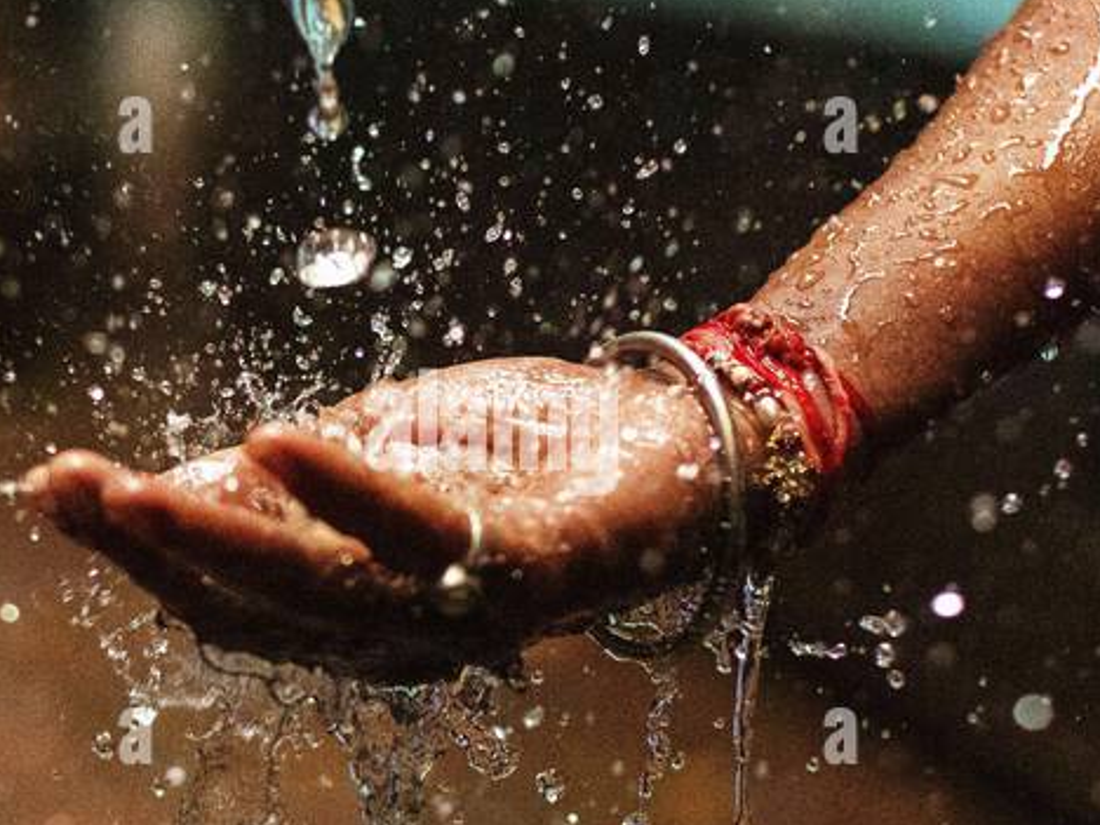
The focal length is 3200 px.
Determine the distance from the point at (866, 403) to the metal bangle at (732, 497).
The real-world distance between the point at (866, 403) and the metal bangle at (732, 497) is approximately 4.6 centimeters.
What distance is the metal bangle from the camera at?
The camera sees the metal bangle at a depth of 75.4 centimeters.
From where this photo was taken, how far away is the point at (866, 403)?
Measured from the camera, the point at (866, 403) is 77.4 centimeters away.
